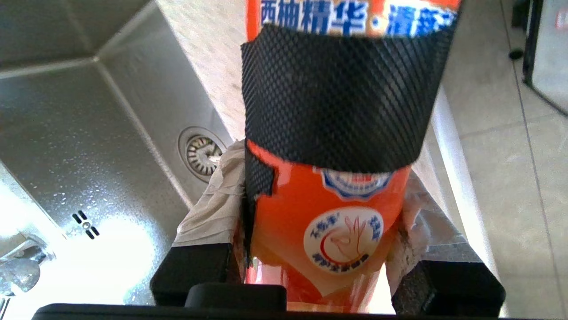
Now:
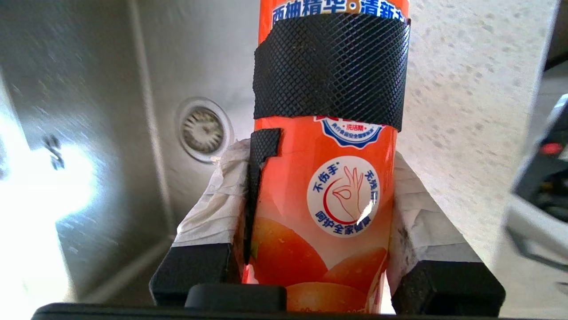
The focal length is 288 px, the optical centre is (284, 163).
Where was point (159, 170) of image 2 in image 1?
[187, 204]
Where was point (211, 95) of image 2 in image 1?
[196, 121]
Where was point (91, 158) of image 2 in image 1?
[119, 216]
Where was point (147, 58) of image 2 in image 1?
[135, 111]
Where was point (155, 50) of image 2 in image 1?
[137, 101]
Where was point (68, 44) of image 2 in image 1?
[61, 130]
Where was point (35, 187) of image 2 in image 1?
[80, 257]
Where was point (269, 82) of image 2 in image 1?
on the gripper
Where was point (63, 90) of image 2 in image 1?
[72, 170]
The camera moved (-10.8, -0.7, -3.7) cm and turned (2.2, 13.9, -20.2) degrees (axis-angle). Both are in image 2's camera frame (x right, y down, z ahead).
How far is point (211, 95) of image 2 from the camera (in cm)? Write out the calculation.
In image 1: (196, 121)
Lens distortion: small
Without the rotation = (196, 121) rotated by (-2.2, -13.9, 20.2) degrees = (135, 85)
Parallax in x = 135 − 211 = -76 px
Pixels from centre = 135 − 284 = -149 px
Depth = (focal length × move right − pixels from centre × move ahead) / parallax = (288 × (-10.8) − (-149) × (-3.7)) / (-76) = (-3110.4 − 551.3) / (-76) = -3661.7 / (-76) = 48.2 cm
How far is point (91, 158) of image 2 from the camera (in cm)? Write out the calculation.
In image 1: (119, 216)
Lens distortion: small
Without the rotation = (119, 216) rotated by (-2.2, -13.9, 20.2) degrees = (-4, 152)
Parallax in x = -4 − 91 = -95 px
Pixels from centre = -4 − 284 = -288 px
Depth = (focal length × move right − pixels from centre × move ahead) / parallax = (288 × (-10.8) − (-288) × (-3.7)) / (-95) = (-3110.4 − 1065.6) / (-95) = -4176 / (-95) = 44.0 cm
